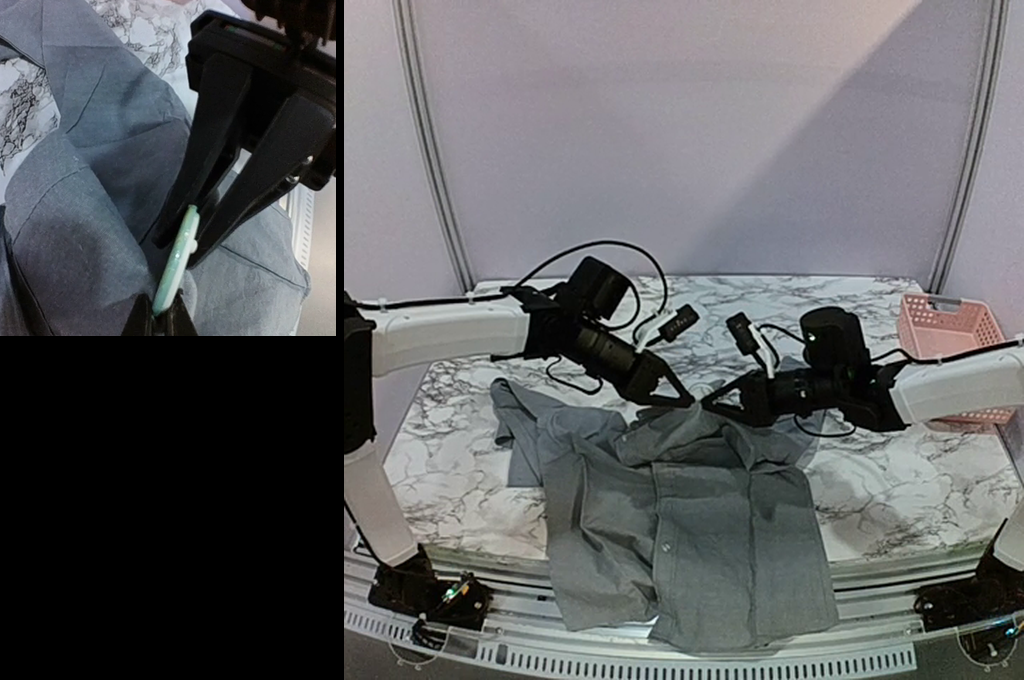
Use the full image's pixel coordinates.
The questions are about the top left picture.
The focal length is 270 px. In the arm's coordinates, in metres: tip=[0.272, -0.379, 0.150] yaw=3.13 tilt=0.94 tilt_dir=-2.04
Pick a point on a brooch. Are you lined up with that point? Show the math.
Brooch: pixel (176, 257)
Spot straight below the gripper: (71, 281)
Offset right in the image: about -0.001 m
Offset up in the image: about 0.019 m
Image right, in the arm's axes = (cos(yaw), sin(yaw)) = (cos(3.13), sin(3.13)) = (-1.000, 0.012)
Image up, in the arm's axes = (-sin(yaw), cos(yaw)) = (-0.012, -1.000)
Move = offset right * image right + offset up * image up = -0.001 * (-1.000, 0.012) + 0.019 * (-0.012, -1.000) = (0.001, -0.019) m
Goal = tip + move = (0.272, -0.379) + (0.001, -0.019) = (0.273, -0.398) m
Length of the move = sqrt(0.001^2 + (-0.019)^2) = 0.019 m
Lined up (within 0.02 m)? 0.019 < 0.02, so yes
